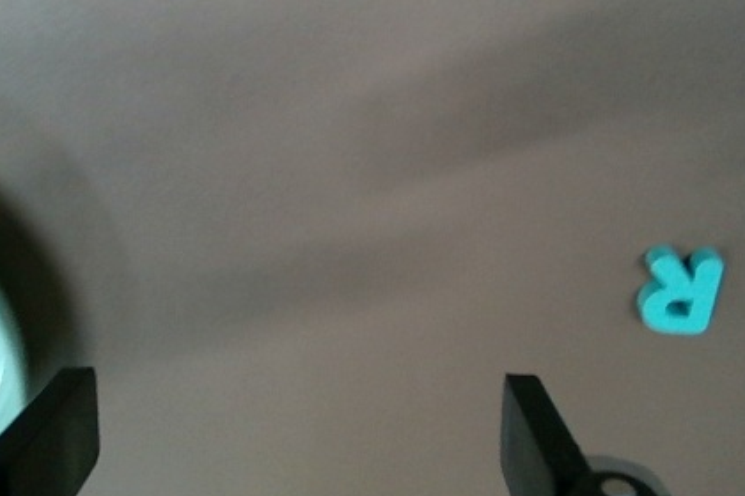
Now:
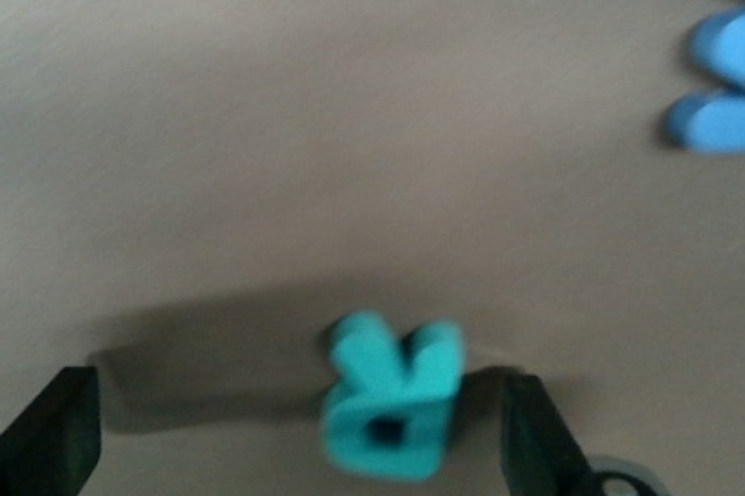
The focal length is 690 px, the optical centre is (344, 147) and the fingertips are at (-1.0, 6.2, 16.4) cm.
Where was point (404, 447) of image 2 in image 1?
[689, 316]
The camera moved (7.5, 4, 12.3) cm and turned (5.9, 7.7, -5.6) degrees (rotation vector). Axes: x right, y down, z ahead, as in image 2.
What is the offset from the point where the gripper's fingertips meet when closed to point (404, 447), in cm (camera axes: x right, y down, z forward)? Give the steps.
Match in image 1: (689, 316)
Lens distortion: small
With the camera's turn undone = (689, 316) rotated by (-5.9, -7.7, 5.6) degrees = (568, 410)
Disparity in x = 568 - 404 = 164 px
Pixels from centre = 568 - 344 = 224 px
Depth = (focal length · move right - pixels from centre · move ahead) / disparity = (690 · 7.5 - 224 · 12.3) / 164 = (5175 - 2755.2) / 164 = 2419.8 / 164 = 14.8 cm
Right of the camera = (x - centre x) · depth / focal length = (404 - 344) · 14.8 / 690 = 1.3 cm
Down from the camera = (y - centre y) · depth / focal length = (447 - 147) · 14.8 / 690 = 6.4 cm
From the fingertips = (right, down, depth) - fingertips = (1.3, 6.4, 14.8) - (-1.0, 6.2, 16.4) = (2.3, 0.2, -1.6) cm
Would closing now pinch that exact spot? maybe
